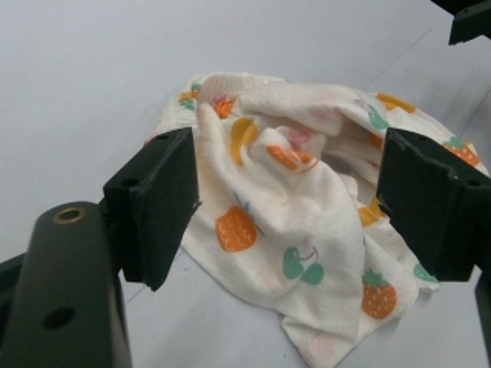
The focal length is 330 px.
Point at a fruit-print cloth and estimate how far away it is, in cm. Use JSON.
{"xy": [292, 238], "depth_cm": 16.7}
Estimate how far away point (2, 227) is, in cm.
16.7
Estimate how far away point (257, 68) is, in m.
0.28
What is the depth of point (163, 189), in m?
0.09
